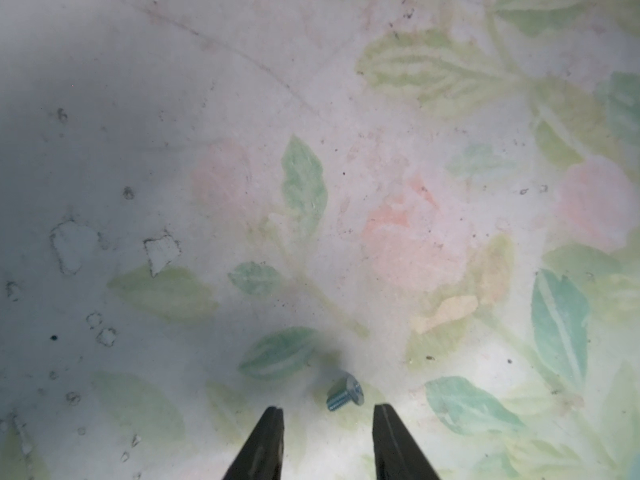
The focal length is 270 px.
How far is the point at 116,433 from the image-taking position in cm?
11.9

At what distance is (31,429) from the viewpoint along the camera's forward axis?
4.70 inches

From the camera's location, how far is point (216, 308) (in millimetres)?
114

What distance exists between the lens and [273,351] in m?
0.115

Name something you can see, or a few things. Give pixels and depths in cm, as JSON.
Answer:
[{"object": "flowered desktop", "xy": [410, 125], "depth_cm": 10.7}]

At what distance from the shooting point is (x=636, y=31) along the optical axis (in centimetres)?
10.3

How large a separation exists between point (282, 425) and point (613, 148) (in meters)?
0.163

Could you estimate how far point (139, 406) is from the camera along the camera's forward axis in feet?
0.386

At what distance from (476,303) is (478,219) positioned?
0.111ft

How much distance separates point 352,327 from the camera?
11.4 centimetres

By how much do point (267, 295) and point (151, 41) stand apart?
0.100 m

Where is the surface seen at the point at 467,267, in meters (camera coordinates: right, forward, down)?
(0.063, 0.111, 0.011)

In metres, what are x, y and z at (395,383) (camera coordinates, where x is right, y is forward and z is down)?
(0.034, 0.115, 0.059)

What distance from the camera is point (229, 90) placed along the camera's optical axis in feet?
0.354

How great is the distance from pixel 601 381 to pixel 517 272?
0.211 ft
